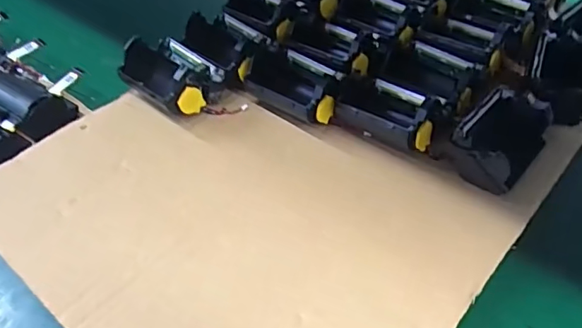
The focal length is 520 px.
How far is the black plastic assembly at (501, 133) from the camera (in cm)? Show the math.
Opposite edges: (531, 93), (465, 179)
True span ≈ 7.6 cm
Span in pixels = sqrt((531 - 465)^2 + (179 - 93)^2) = 108 px
Depth = focal length * true span / span in pixels = 520 * 7.6 / 108 = 36.6 cm
